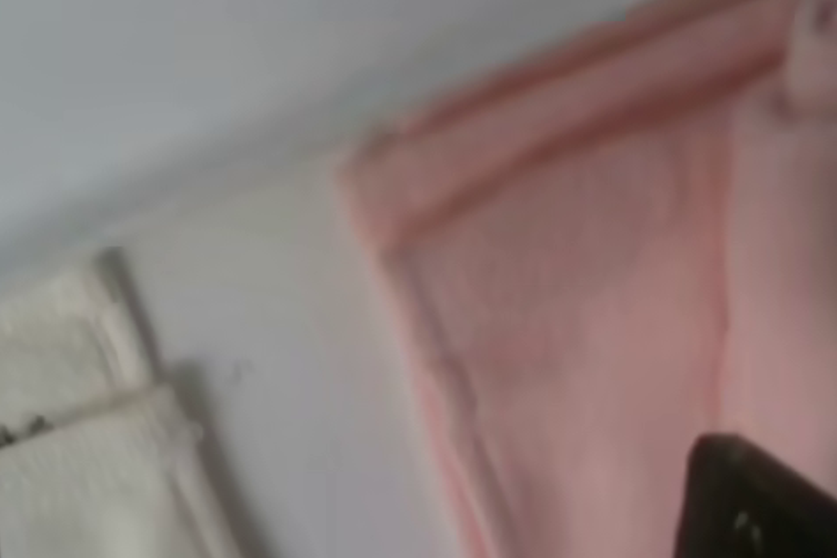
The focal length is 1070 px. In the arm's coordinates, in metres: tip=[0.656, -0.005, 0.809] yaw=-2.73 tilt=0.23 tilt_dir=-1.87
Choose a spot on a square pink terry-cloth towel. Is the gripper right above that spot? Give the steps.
Square pink terry-cloth towel: pixel (540, 217)
Where the gripper would land: (261, 322)
Error right in the image ≈ 0.048 m
Error up in the image ≈ 0.017 m
Image right, in the arm's axes = (cos(yaw), sin(yaw)) = (cos(-2.73), sin(-2.73)) = (-0.916, -0.400)
Image up, in the arm's axes = (-sin(yaw), cos(yaw)) = (0.400, -0.916)
Move = error right · image right + error up · image up = 0.048 · (-0.916, -0.400) + 0.017 · (0.400, -0.916) = (-0.037, -0.035) m
Target = tip + move = (0.656, -0.005) + (-0.037, -0.035) = (0.619, -0.040) m
Distance to move = √((-0.037)² + (-0.035)²) = 0.051 m
Lined up (within 0.02 m)? 0.051 ≥ 0.02, so no
